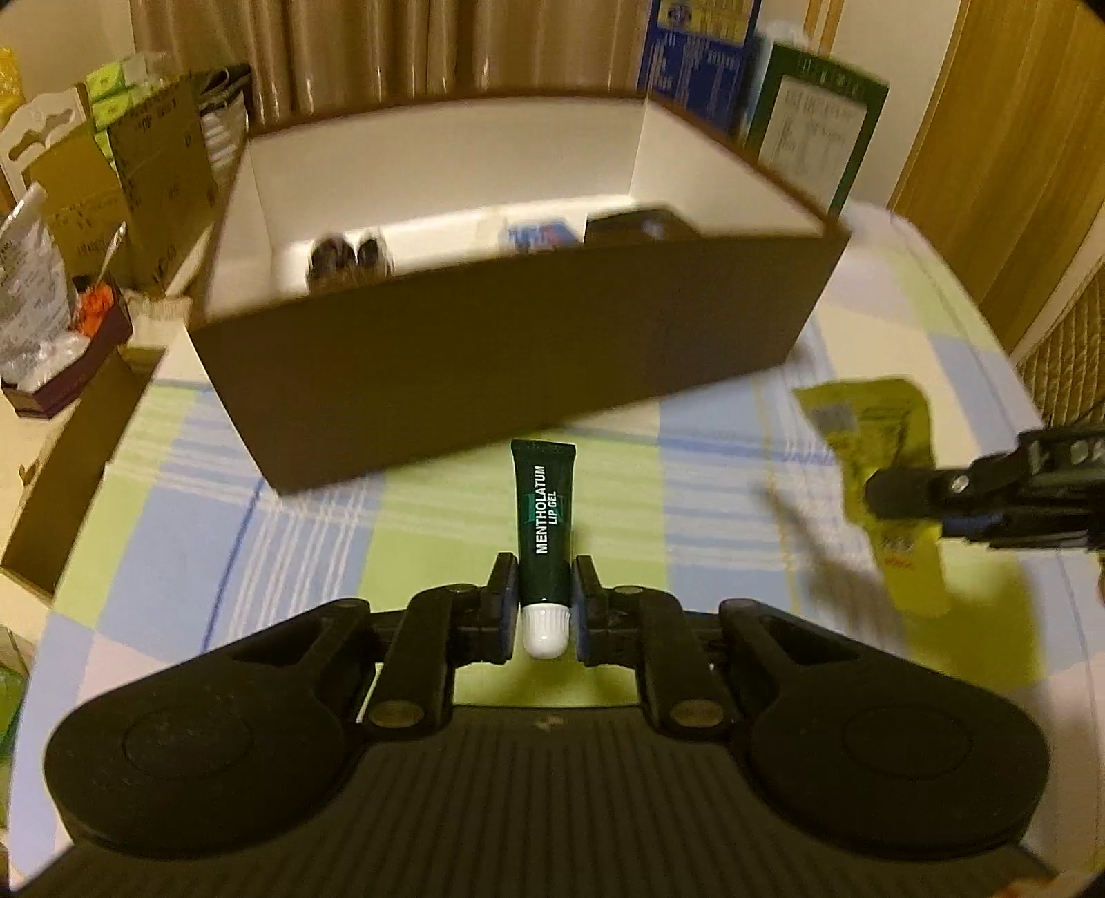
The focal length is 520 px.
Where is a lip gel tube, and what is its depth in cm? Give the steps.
Pixel: (543, 465)
Opposite edges: (543, 441), (543, 658)
Apparent size = 658 - 441 = 217 px
True size ≈ 6.3 cm
Depth = focal length × true size / apparent size = 520 × 6.3 / 217 = 15.1 cm
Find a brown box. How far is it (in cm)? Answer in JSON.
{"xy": [462, 350], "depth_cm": 21.1}
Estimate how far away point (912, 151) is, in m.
0.486
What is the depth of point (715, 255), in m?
0.220
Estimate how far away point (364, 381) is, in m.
0.202
